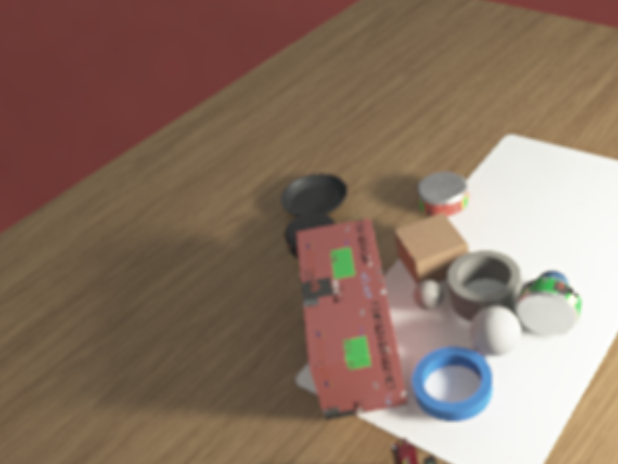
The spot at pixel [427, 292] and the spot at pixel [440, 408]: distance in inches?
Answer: About 7.4 inches.
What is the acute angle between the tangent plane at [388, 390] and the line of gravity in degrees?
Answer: About 0°.
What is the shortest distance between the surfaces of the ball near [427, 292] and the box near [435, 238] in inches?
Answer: About 0.5 inches.
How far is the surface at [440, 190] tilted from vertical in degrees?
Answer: About 89°.
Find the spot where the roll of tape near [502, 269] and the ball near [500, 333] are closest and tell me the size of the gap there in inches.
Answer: About 0.4 inches.
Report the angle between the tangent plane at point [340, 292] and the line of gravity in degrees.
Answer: About 90°.
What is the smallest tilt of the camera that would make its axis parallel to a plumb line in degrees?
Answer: About 50°.
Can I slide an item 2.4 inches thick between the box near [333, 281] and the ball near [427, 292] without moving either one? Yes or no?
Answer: No.
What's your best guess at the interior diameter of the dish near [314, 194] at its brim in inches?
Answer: About 4.4 inches.
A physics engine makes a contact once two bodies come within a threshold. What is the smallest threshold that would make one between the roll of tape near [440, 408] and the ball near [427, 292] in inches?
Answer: About 3.2 inches.
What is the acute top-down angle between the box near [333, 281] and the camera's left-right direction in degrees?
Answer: About 86°.
